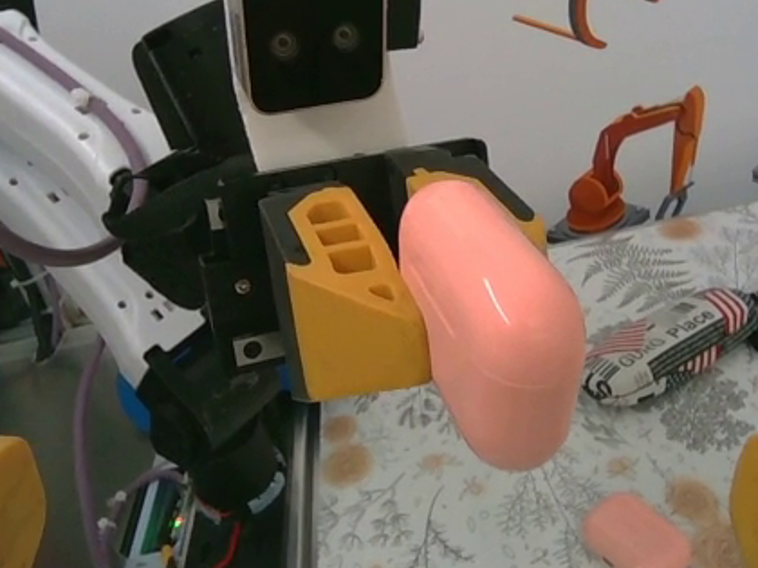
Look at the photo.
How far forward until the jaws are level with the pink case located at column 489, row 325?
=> Around 3.3 centimetres
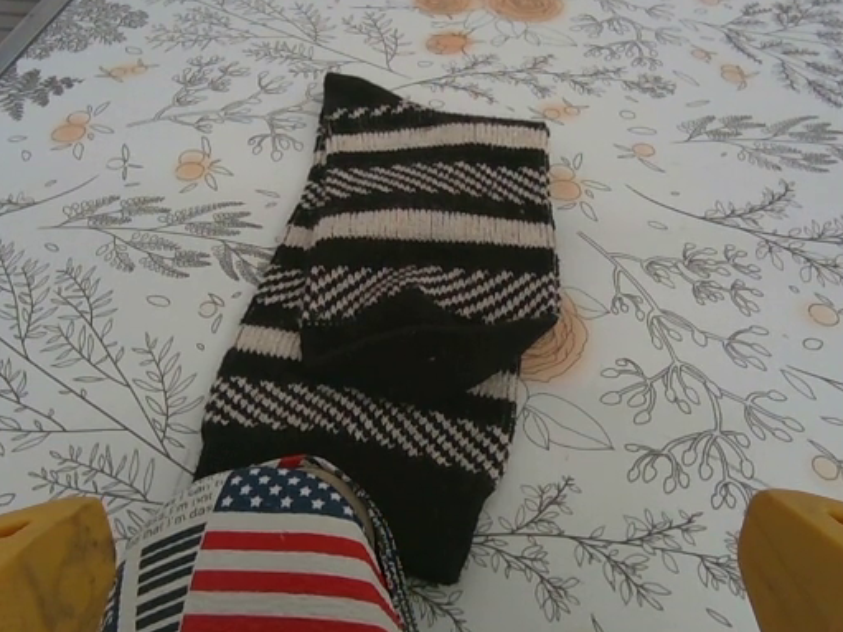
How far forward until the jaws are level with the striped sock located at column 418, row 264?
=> Around 11.4 centimetres
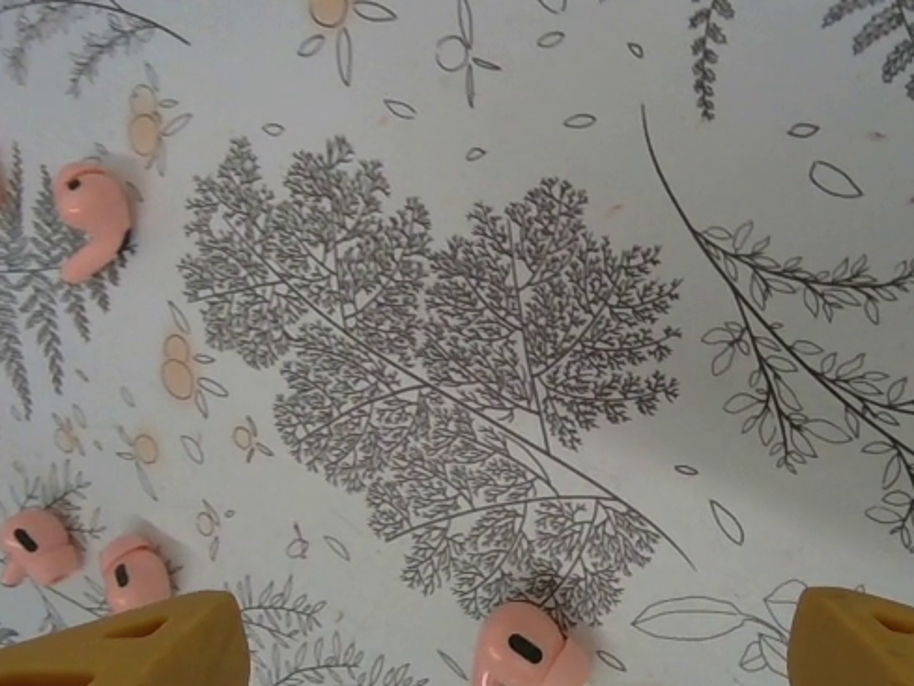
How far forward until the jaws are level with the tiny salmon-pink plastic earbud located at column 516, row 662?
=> Around 2.8 centimetres
